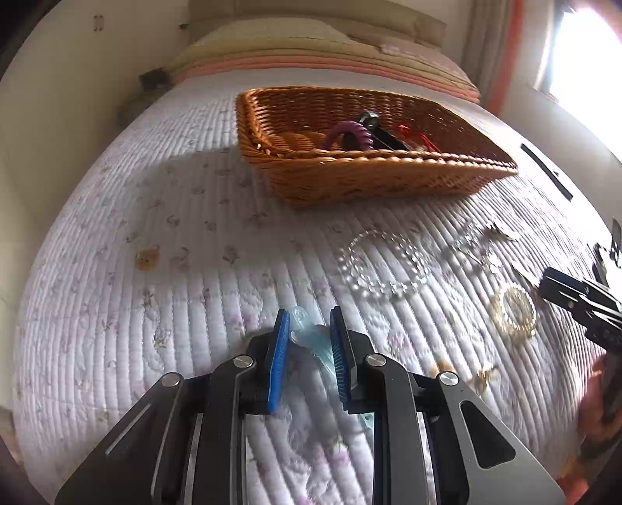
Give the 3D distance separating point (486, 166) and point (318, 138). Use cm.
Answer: Looks like 17.9 cm.
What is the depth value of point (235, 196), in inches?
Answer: That's 7.5 in.
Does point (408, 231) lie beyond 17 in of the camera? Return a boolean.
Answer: False
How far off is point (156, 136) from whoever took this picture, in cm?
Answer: It's 28.5 cm away.
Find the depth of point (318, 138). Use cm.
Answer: I'd estimate 24.7 cm.
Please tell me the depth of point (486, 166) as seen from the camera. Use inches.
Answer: I'd estimate 6.1 in.
